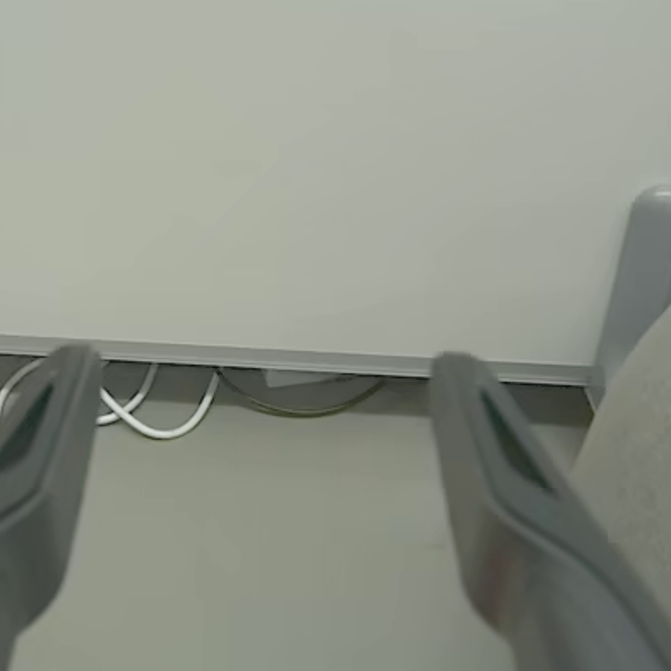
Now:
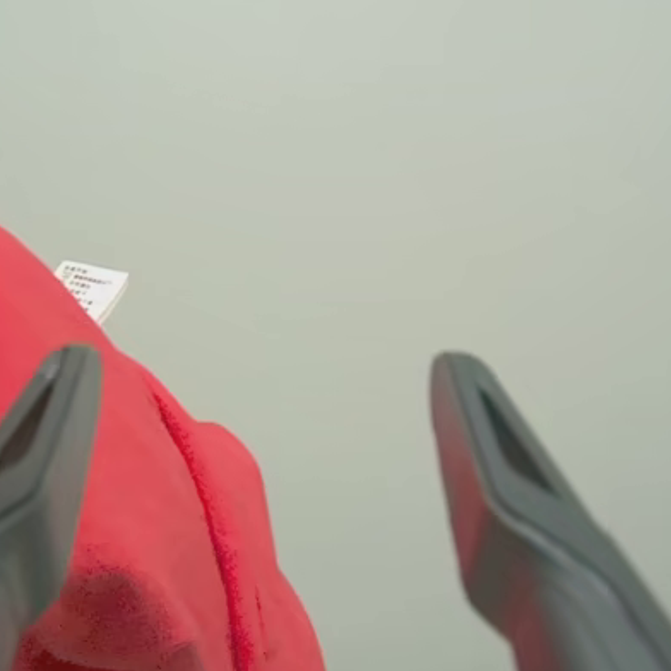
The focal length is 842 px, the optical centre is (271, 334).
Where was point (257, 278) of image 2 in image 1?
out of view
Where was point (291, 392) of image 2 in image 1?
out of view
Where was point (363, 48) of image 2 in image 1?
out of view
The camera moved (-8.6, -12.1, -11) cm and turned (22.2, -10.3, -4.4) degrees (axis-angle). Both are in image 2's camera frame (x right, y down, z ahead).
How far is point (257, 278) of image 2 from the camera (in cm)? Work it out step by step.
Match in image 1: out of view, so can't triangulate
Depth by eye ~ 71.4 cm
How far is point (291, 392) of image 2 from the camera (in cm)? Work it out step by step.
Match in image 1: out of view, so can't triangulate
Depth by eye ~ 72.8 cm
